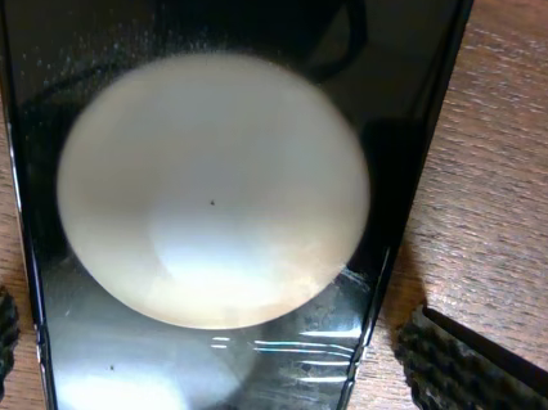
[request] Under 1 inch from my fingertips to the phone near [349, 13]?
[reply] no
